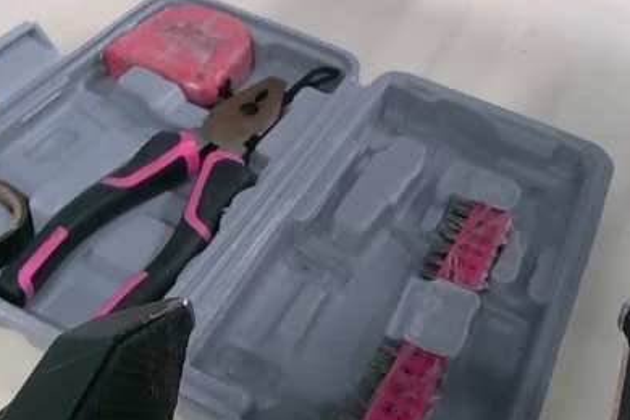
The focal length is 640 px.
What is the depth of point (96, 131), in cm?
28.0
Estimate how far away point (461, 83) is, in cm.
35.4
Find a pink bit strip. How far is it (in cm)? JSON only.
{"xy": [404, 394], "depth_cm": 21.4}
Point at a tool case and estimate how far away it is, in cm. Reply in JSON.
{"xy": [307, 281], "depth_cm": 24.5}
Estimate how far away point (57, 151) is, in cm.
27.2
